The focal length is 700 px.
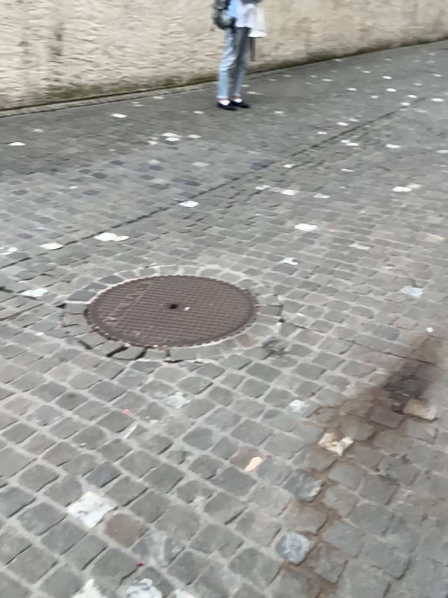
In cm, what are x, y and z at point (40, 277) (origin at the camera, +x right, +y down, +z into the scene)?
(-86, -10, 329)

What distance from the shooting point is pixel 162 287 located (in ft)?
10.5

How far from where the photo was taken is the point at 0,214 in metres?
4.00

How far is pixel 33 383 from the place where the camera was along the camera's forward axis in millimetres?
2454

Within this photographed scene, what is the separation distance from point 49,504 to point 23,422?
40 cm

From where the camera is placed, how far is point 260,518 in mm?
1914

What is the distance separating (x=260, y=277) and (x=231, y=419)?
1162 millimetres

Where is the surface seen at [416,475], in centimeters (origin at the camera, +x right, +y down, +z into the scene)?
(57, 52, 208)

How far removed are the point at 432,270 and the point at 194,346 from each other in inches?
54.2

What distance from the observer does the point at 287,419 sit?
7.60ft

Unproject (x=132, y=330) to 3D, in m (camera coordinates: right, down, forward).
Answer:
(-0.37, 0.12, 2.83)

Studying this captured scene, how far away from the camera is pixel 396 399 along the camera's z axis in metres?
2.42

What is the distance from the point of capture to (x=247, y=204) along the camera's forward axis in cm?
437

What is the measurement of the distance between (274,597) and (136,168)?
12.2 feet

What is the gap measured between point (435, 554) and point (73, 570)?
3.01 feet

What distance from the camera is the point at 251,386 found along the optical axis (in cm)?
249

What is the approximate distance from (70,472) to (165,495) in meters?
0.29

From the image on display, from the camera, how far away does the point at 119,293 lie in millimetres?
3112
